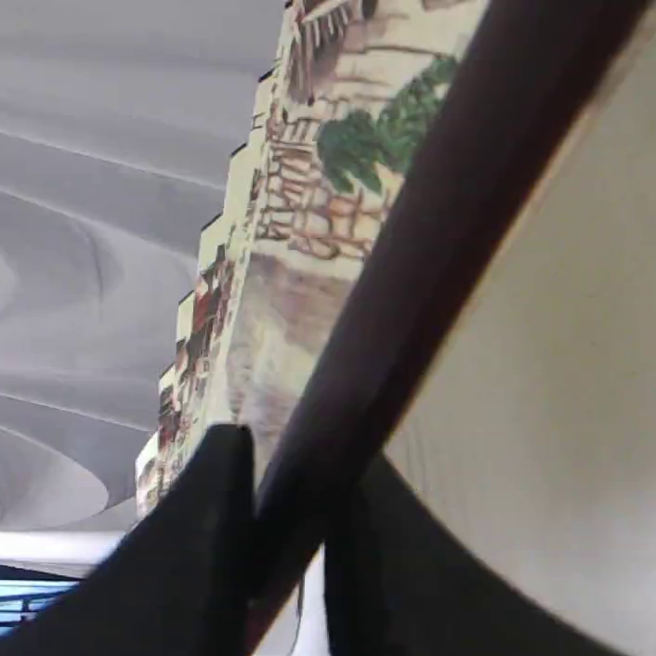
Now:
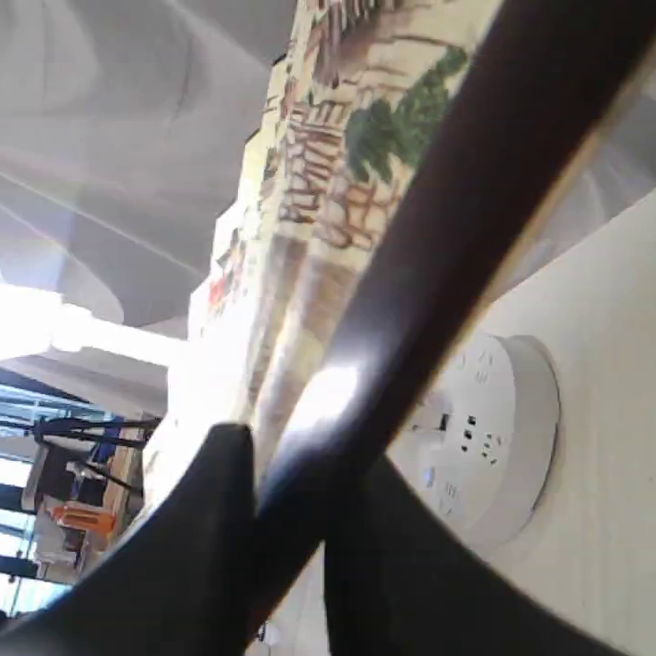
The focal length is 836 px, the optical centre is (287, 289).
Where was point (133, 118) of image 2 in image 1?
[60, 310]
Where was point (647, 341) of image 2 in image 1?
hidden
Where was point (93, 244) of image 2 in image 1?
[60, 430]
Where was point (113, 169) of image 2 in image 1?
[58, 358]
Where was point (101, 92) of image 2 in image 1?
[25, 294]
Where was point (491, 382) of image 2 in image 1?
hidden
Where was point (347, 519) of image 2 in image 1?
on the gripper
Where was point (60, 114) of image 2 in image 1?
out of view
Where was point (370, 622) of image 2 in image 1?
on the gripper
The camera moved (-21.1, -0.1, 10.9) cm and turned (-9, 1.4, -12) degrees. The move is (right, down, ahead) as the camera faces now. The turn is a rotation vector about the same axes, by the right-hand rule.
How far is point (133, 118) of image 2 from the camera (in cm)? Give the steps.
Same point in image 1: (60, 310)
Lens distortion: small
With the camera's turn undone = (60, 310) rotated by (9, -1.4, 12) degrees = (49, 128)
Parallax in x = 49 - 133 = -84 px
Pixels from centre = 49 - 287 = -238 px
Depth = (focal length · move right - pixels from centre · move ahead) / parallax = (836 · (-21.1) - (-238) · 10.9) / (-84) = (-17639.6 - (-2594.2)) / (-84) = -15045.4 / (-84) = 179.1 cm
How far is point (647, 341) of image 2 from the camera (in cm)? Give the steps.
Same point in image 1: hidden, so can't triangulate
Depth by eye ≈ 46.8 cm
